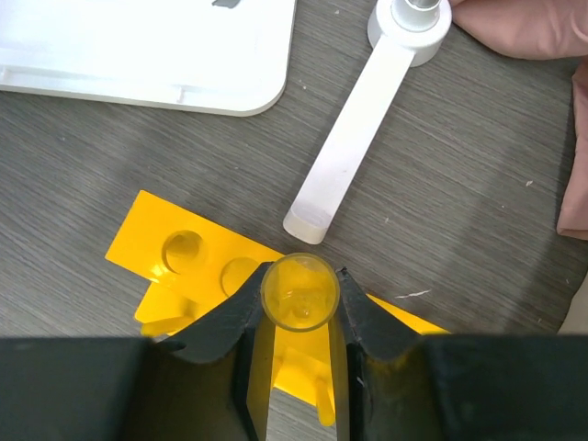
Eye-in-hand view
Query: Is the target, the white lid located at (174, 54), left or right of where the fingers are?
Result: Left
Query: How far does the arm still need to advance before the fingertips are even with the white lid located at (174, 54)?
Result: 21.6 centimetres
